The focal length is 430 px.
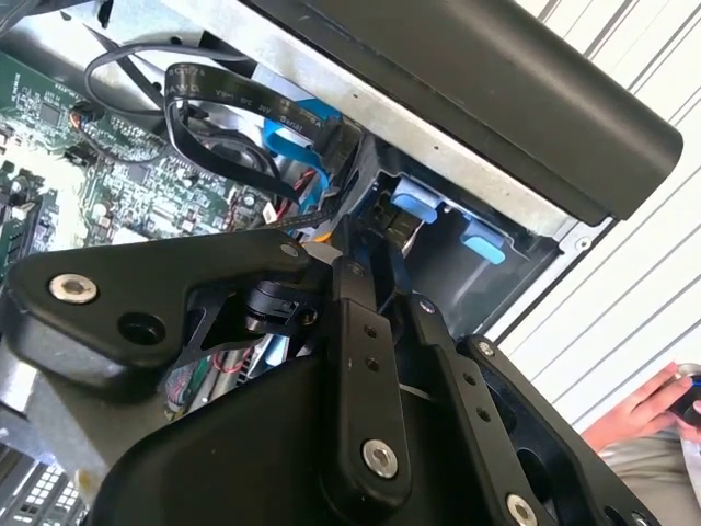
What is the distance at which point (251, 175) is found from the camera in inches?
7.08

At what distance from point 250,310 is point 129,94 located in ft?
0.773

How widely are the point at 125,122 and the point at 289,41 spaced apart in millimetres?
201

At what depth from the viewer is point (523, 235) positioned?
16.0cm

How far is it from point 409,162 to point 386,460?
0.109m

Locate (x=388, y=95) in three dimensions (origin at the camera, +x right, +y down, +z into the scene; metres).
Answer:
(0.011, -0.047, 0.122)

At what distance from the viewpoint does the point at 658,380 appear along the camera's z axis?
0.521 meters

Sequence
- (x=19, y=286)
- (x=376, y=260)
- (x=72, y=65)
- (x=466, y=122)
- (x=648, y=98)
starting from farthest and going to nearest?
1. (x=648, y=98)
2. (x=72, y=65)
3. (x=376, y=260)
4. (x=466, y=122)
5. (x=19, y=286)

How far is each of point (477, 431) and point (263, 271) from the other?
5.5 cm

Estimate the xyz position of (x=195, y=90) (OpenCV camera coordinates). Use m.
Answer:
(-0.033, -0.037, 0.093)

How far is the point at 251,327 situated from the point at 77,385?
0.043 metres

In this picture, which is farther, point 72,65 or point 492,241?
point 72,65

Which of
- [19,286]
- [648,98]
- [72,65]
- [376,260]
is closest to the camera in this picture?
[19,286]

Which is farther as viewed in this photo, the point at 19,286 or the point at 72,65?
the point at 72,65

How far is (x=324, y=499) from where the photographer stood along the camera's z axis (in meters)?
0.062

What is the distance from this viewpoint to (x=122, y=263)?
7.7 centimetres

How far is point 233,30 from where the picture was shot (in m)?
0.114

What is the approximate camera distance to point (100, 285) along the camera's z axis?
0.231 ft

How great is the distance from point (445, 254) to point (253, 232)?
5.20 inches

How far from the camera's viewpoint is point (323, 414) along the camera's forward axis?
74 mm

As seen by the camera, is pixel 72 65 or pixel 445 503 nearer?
pixel 445 503

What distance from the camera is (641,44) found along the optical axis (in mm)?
268

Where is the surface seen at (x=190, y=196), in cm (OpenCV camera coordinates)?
(-10.9, -4.5, 29.4)
